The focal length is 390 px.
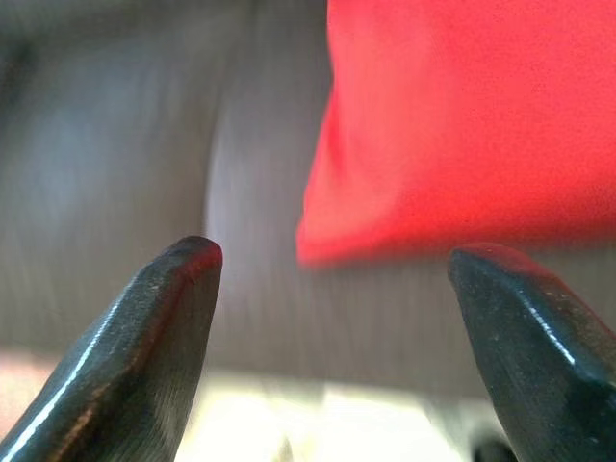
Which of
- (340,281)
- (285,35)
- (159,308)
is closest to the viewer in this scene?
(159,308)

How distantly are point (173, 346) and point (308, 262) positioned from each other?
0.239 metres

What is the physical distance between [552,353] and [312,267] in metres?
0.246

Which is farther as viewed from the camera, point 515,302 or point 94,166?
point 94,166

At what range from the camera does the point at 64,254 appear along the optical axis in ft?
1.327

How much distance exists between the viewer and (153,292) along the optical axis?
0.221ft

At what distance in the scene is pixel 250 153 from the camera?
363 mm

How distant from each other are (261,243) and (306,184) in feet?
0.205

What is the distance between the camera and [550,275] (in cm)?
7.4

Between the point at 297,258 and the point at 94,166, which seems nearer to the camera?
the point at 297,258

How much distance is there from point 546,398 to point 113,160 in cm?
44.1

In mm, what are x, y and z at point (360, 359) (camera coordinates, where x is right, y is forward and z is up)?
(38, 304, -101)

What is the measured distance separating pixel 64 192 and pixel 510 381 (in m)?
0.464

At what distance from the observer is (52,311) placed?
422 mm

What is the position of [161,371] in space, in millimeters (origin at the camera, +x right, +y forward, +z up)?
(-24, 63, -23)

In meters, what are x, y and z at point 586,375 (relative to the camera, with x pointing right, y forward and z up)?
(0.039, 0.055, -0.021)

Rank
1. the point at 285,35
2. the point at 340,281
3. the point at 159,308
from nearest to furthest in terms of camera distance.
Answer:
the point at 159,308, the point at 340,281, the point at 285,35

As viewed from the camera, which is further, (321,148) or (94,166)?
(94,166)

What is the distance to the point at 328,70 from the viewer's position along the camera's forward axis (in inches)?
14.03

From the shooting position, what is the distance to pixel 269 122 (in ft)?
1.201

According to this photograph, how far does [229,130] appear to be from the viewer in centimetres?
39.1

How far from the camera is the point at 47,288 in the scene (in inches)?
16.34

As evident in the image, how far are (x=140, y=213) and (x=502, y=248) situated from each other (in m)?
0.365
